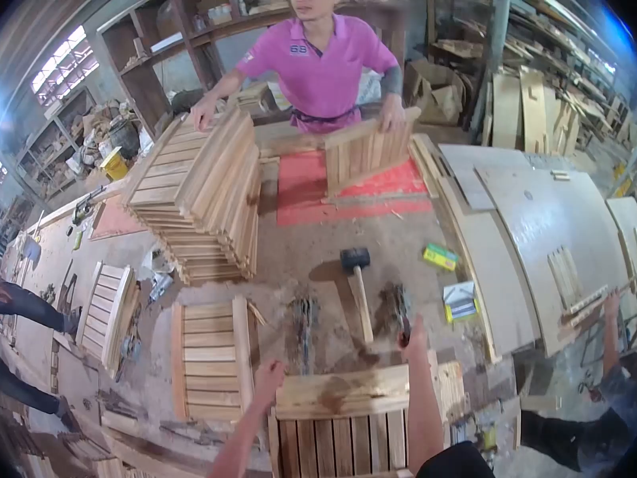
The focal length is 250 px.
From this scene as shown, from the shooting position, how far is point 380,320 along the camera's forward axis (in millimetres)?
716

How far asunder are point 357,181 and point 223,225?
1.943 feet

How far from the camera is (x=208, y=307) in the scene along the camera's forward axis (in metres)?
0.770

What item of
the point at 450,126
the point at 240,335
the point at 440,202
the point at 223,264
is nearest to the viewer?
the point at 240,335

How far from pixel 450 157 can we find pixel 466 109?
1691 mm

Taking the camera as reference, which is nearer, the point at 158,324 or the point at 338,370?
the point at 338,370

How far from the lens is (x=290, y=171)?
1.116 metres

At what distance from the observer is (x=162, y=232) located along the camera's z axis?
28.14 inches

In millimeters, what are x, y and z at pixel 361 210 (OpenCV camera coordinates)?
(167, -111, 946)

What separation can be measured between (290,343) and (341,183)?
2.090 feet

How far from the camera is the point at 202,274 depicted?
820 millimetres

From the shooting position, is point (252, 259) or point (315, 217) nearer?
point (252, 259)

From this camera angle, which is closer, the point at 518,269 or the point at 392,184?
the point at 518,269

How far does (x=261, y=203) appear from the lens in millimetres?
1014

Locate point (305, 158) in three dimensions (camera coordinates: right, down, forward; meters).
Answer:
(-0.061, -0.393, 1.155)

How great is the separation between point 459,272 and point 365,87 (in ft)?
6.985

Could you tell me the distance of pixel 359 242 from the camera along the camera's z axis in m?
0.869

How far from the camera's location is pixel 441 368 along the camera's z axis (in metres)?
0.585

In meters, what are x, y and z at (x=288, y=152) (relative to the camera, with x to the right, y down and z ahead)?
(-0.145, -0.427, 1.150)

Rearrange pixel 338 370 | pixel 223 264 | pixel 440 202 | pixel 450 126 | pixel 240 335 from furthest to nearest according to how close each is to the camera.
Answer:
pixel 450 126, pixel 440 202, pixel 223 264, pixel 240 335, pixel 338 370

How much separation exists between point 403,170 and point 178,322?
1.111 m

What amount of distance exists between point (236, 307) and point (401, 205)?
0.727 metres

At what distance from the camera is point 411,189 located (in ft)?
3.194
